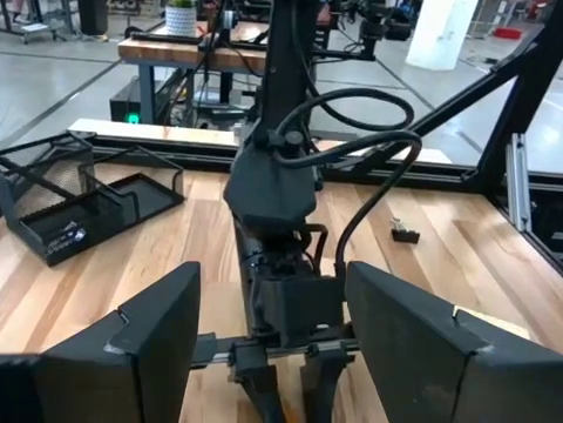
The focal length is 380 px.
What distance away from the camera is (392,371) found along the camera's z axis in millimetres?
84

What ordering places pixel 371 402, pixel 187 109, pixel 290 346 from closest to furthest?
pixel 290 346, pixel 371 402, pixel 187 109

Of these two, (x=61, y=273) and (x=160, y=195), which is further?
(x=160, y=195)

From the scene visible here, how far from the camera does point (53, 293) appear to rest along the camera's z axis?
36.8cm

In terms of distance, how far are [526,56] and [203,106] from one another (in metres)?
2.326

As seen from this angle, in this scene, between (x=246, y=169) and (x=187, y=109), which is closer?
(x=246, y=169)

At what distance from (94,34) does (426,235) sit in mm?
5640

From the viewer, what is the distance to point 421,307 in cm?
7.9

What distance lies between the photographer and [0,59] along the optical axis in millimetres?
3819

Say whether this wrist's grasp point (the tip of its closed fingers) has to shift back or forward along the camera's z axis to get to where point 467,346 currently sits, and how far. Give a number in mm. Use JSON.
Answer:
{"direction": "back", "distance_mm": 46}

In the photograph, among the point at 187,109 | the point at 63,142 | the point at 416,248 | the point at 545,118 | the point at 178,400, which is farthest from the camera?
the point at 545,118

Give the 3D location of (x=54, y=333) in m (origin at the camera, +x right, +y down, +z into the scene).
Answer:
(-0.209, 0.112, 0.329)

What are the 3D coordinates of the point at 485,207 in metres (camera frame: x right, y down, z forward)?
(0.326, -0.007, 0.643)

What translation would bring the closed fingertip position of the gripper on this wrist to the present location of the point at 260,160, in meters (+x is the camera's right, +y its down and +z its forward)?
(-0.015, -0.057, 0.165)

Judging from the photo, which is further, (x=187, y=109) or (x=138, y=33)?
(x=187, y=109)

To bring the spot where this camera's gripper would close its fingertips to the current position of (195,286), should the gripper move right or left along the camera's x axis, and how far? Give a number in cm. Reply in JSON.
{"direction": "left", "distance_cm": 2.1}

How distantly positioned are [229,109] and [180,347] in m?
2.613

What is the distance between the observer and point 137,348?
0.057 m

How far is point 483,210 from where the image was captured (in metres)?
0.631

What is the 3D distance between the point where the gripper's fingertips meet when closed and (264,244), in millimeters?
176

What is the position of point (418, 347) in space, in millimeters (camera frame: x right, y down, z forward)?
(26, 26, 75)

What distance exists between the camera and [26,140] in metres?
2.440

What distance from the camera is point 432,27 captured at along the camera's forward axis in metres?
4.470

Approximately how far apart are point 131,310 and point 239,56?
5.121ft

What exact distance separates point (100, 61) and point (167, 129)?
4165 mm

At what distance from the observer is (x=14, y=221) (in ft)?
1.357

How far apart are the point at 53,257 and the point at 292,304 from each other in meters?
0.294
